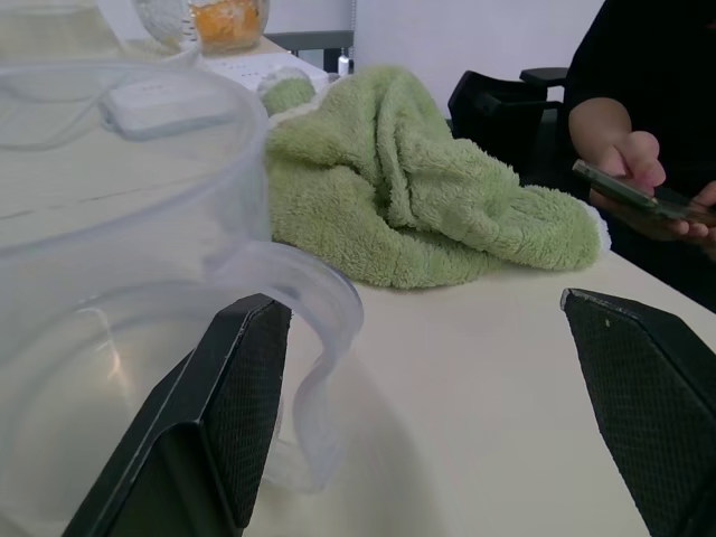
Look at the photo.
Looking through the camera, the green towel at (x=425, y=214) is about 0.204 meters away.
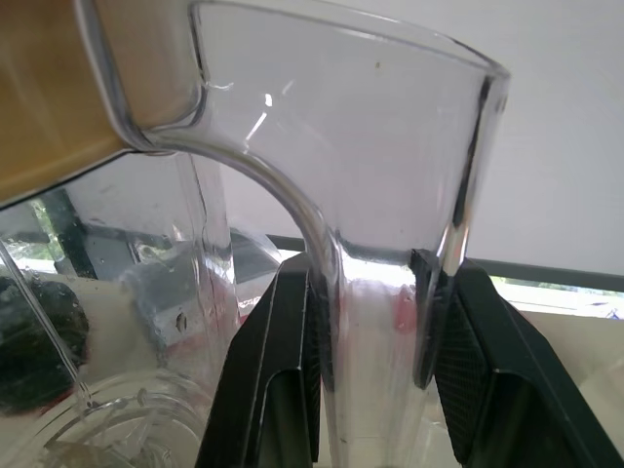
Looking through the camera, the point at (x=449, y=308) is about 0.071 meters away.
